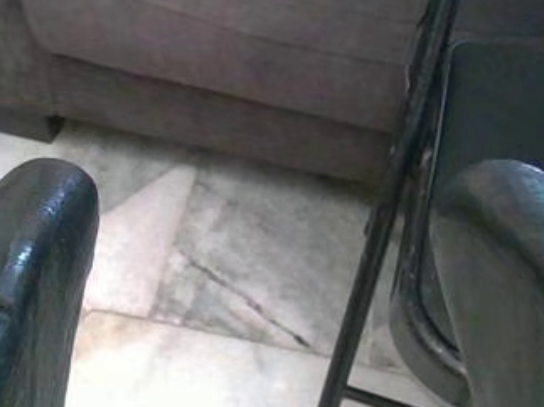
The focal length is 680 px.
straight-line distance the spot at pixel (302, 185) to the spot at pixel (322, 227) (cm) = 8
farther-by the spot at pixel (282, 337) vs the spot at pixel (2, 219) (cm) = 78
sensor-to-spot at pixel (302, 185) distance (cm) = 102
which farther the spot at pixel (154, 374) or the spot at pixel (322, 227) = spot at pixel (322, 227)
d_depth(the spot at pixel (17, 135), the spot at pixel (179, 379)) (cm) = 22
